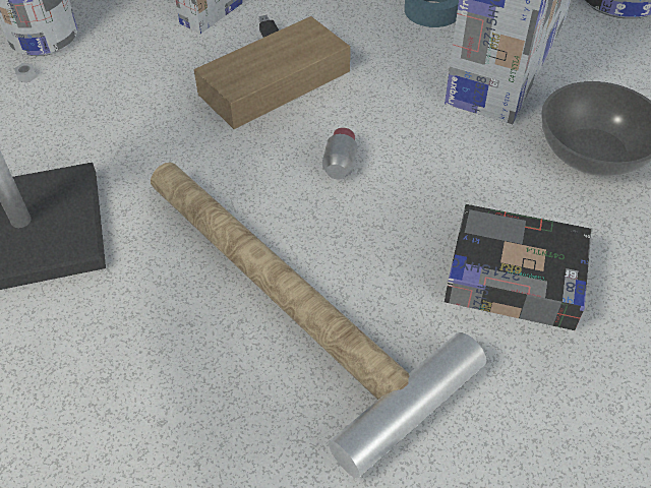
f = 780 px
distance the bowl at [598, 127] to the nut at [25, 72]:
494 mm
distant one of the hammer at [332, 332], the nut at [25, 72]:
the nut
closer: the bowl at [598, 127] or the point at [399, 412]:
the point at [399, 412]
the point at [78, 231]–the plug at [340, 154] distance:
201 mm
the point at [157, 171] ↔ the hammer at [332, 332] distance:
195 mm
